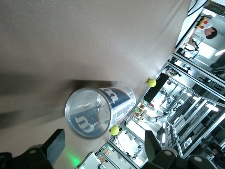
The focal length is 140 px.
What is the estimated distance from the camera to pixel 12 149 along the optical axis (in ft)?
0.564

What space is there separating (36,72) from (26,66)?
0.014 meters

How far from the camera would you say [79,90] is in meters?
0.208

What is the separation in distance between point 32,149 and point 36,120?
0.267 ft

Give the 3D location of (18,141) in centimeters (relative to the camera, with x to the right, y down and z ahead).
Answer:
(-12.1, 7.1, 17.2)

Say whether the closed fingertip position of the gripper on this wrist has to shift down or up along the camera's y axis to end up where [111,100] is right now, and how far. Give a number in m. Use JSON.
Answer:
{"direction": "up", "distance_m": 0.040}

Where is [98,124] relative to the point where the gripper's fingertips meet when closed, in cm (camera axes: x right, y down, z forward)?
(-1.7, 0.6, 7.6)

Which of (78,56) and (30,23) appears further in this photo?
(78,56)

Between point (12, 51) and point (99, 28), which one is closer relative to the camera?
point (12, 51)

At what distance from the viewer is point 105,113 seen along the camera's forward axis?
0.257 meters

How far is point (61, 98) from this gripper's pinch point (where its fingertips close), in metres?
0.082

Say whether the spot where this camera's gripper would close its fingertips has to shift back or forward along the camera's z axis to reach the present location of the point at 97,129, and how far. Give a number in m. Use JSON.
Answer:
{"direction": "forward", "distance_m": 0.068}

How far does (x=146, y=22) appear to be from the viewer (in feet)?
0.898

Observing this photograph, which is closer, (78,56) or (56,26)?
(56,26)

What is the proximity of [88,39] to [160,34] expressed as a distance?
0.343m

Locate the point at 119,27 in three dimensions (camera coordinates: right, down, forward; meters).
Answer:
(0.009, -0.086, 0.201)

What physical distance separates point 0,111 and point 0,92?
0.89 inches

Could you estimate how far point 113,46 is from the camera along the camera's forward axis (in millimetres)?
224

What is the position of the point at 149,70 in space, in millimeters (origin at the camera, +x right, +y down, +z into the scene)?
(208, -86, 781)

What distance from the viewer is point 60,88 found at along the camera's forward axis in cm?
17.6

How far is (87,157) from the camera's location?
0.755 metres

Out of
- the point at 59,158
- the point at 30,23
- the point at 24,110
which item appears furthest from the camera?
the point at 59,158

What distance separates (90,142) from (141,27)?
55.5 centimetres

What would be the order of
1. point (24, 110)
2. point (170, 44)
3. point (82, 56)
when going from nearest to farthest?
point (24, 110)
point (82, 56)
point (170, 44)

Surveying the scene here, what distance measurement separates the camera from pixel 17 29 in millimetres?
92

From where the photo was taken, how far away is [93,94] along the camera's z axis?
0.784 feet

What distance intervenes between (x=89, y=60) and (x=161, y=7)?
8.58 inches
